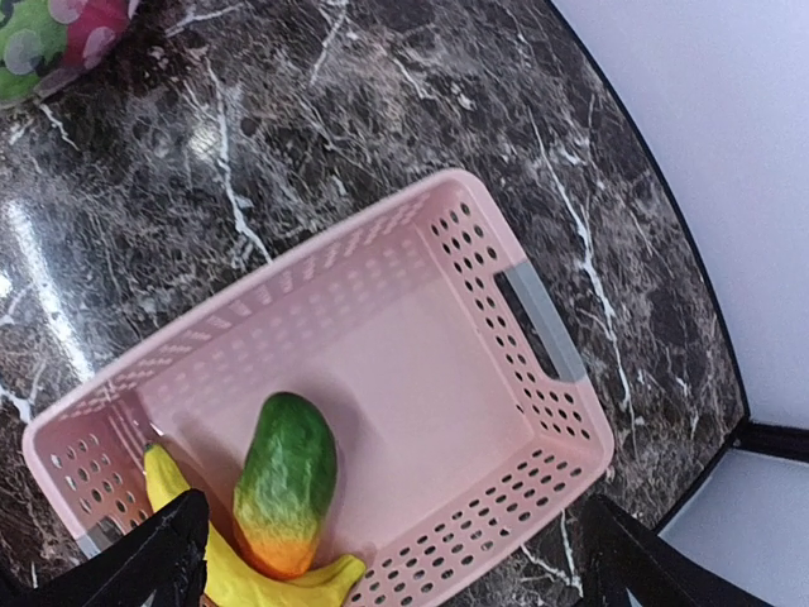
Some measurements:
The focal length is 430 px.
Could the gripper sweep through the whole right half of the photo and hit the yellow banana near column 234, row 584? No
If the robot shifts sideways to the camera's right, does it go away from or toward the yellow banana near column 234, row 584? Away from
